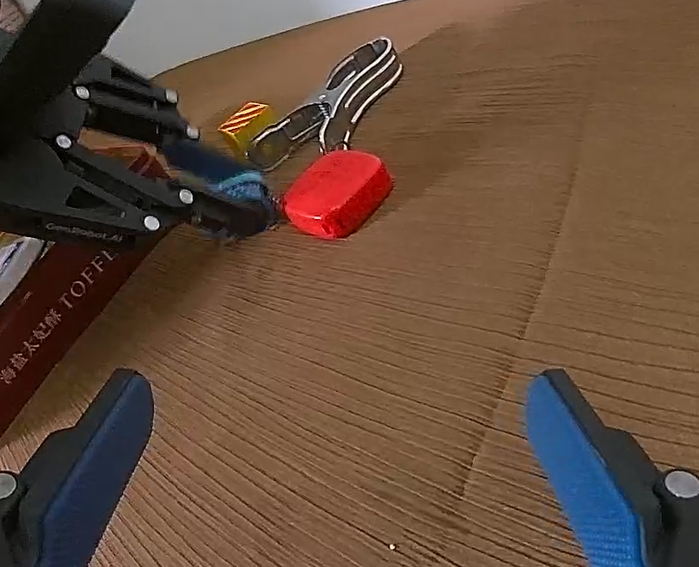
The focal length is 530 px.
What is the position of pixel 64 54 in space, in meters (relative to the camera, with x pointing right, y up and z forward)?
(-0.094, 0.073, 0.143)

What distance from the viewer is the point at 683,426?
0.378 ft

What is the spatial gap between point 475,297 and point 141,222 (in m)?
0.133

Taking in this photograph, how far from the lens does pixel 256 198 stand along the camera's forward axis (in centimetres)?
25.9

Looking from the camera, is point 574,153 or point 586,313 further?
point 574,153

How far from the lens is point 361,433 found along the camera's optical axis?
0.534 ft

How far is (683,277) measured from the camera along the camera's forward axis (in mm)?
144

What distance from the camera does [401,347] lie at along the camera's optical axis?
0.181 m

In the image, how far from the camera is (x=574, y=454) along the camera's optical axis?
0.084 m

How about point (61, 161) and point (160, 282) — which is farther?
point (160, 282)

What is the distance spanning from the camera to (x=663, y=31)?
240 millimetres

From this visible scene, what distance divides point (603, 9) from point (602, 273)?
0.235m

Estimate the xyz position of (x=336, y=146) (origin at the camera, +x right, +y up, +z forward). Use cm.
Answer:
(-0.8, 8.0, 30.0)

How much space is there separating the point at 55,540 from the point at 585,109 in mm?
256

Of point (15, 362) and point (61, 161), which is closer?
point (61, 161)

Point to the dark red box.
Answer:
(42, 327)

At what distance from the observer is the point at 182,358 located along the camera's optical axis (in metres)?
0.230
